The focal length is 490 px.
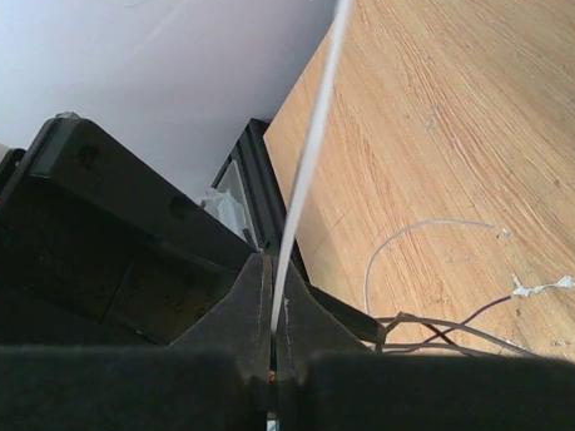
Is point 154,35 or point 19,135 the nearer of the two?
point 154,35

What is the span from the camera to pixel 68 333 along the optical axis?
141 millimetres

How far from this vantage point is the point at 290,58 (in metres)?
0.647

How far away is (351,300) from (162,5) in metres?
0.397

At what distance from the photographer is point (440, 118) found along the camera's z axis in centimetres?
39.1

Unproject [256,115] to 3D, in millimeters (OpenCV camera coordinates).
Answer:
(-45, -143, 702)

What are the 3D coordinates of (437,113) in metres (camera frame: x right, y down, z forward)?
(0.121, -0.082, 0.395)

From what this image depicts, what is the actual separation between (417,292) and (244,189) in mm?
343

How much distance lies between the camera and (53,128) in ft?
0.493

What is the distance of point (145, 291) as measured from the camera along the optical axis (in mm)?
164

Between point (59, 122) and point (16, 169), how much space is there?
0.019m

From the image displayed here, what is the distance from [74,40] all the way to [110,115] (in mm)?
111

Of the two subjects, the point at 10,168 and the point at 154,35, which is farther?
the point at 154,35

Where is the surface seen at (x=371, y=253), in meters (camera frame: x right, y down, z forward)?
(0.073, 0.033, 0.431)

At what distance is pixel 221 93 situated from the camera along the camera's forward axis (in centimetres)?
66.5

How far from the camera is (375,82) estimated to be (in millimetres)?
474

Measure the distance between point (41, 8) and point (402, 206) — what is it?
0.446 m

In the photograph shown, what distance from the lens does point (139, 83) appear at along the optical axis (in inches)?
24.65

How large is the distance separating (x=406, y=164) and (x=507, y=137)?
96mm

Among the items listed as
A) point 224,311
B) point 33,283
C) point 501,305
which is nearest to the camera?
point 224,311

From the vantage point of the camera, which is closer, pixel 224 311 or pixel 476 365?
pixel 476 365

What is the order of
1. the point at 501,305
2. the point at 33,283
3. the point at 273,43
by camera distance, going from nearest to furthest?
1. the point at 33,283
2. the point at 501,305
3. the point at 273,43

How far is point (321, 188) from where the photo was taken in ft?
1.701
